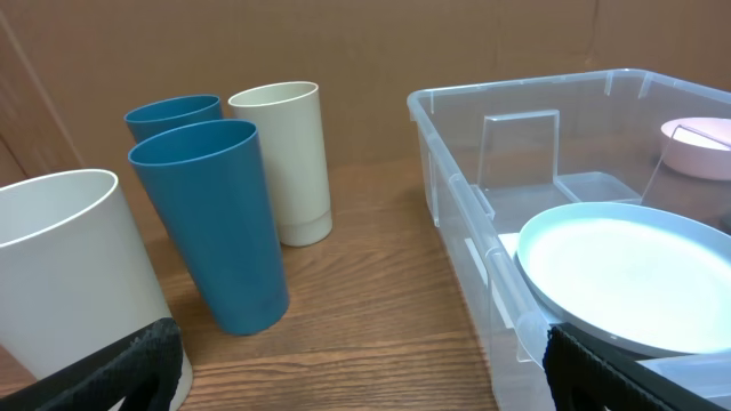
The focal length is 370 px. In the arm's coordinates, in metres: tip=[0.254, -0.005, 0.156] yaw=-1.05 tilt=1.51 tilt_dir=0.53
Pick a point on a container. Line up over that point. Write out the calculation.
Container: pixel (541, 143)
Spot straight below the gripper: below the picture
Offset right in the picture ≈ 0.203 m
Offset up in the picture ≈ 0.361 m
Picture right, in the arm's axes = (cos(yaw), sin(yaw)) = (cos(-1.05), sin(-1.05)) = (0.498, -0.867)
Picture up, in the arm's axes = (-sin(yaw), cos(yaw)) = (0.867, 0.498)
Move = offset right · picture right + offset up · picture up = 0.203 · (0.498, -0.867) + 0.361 · (0.867, 0.498) = (0.414, 0.004) m
New position = tip + move = (0.254, -0.005) + (0.414, 0.004) = (0.668, -0.001) m
Length of the move = √(0.414² + 0.004²) = 0.414 m
Lined up already (within 0.02 m)? 0.414 ≥ 0.02, so no
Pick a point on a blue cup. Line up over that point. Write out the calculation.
Blue cup: pixel (199, 166)
Spot straight below the gripper: below the picture
Offset right in the picture ≈ -0.106 m
Offset up in the picture ≈ 0.147 m
Picture right, in the arm's axes = (cos(yaw), sin(yaw)) = (cos(-1.05), sin(-1.05)) = (0.498, -0.867)
Picture up, in the arm's axes = (-sin(yaw), cos(yaw)) = (0.867, 0.498)
Move = offset right · picture right + offset up · picture up = -0.106 · (0.498, -0.867) + 0.147 · (0.867, 0.498) = (0.075, 0.165) m
New position = tip + move = (0.254, -0.005) + (0.075, 0.165) = (0.329, 0.160) m
Length of the move = √(0.075² + 0.165²) = 0.181 m
Lined up already (within 0.02 m)? 0.181 ≥ 0.02, so no
